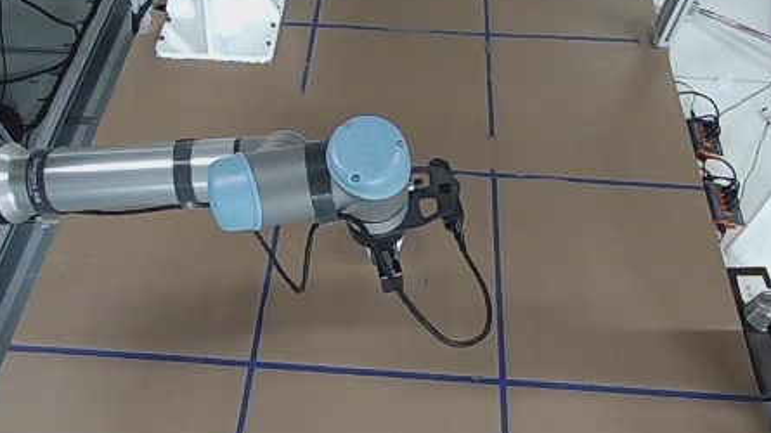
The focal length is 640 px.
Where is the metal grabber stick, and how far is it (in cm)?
(744, 28), 163.0 cm
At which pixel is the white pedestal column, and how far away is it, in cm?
(215, 7), 137.1 cm
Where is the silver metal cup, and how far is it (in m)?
(764, 307), 1.100 m
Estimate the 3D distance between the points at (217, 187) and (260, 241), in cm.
56.0
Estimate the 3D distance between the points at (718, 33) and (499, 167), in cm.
81.7
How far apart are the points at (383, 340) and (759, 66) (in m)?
1.200
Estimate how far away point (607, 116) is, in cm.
132.4
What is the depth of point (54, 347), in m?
1.039
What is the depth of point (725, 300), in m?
1.088
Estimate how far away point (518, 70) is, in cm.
140.2
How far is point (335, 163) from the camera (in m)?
0.584
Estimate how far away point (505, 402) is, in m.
0.986
